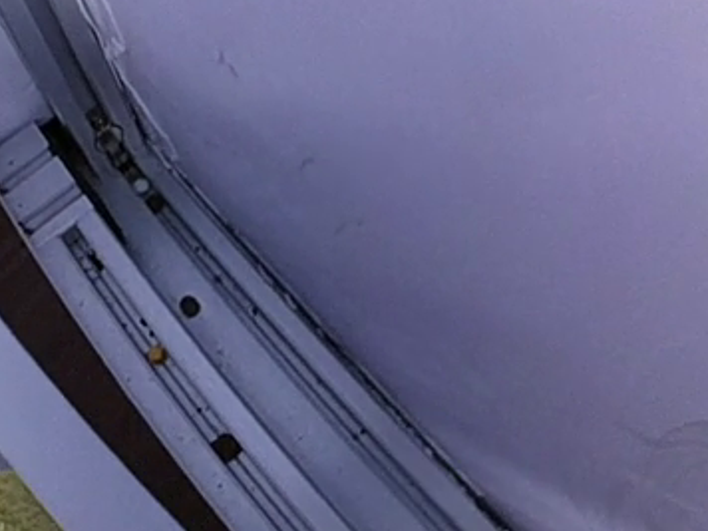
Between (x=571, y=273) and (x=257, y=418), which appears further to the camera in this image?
(x=257, y=418)

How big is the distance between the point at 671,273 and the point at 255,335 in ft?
0.588

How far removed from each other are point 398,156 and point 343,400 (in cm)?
12.2

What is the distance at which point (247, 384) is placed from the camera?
9.34 inches

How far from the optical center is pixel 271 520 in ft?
0.665

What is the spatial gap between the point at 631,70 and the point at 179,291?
0.208 meters

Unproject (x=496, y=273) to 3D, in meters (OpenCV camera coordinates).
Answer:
(0.028, 0.001, 0.131)

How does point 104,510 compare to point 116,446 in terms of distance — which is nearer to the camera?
point 104,510

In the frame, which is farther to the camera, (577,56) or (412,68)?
(412,68)

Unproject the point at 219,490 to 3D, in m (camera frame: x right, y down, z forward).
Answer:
(-0.043, 0.071, 0.204)

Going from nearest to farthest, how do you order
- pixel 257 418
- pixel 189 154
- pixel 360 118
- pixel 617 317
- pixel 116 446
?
pixel 617 317
pixel 360 118
pixel 116 446
pixel 257 418
pixel 189 154

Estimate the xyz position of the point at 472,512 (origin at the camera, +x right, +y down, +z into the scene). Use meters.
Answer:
(0.040, 0.082, 0.213)

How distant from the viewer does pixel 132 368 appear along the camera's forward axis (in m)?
0.223

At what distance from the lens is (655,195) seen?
0.279 ft

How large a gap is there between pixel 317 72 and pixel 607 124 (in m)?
0.074

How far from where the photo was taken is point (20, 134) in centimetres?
27.8

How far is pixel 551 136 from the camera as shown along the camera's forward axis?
96mm

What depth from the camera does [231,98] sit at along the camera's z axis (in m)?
0.189

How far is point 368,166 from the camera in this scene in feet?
0.484

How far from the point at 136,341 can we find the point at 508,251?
152 millimetres

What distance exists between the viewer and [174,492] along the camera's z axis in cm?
19.5

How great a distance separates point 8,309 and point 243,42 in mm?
139

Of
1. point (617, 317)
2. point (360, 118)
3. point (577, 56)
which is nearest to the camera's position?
point (577, 56)
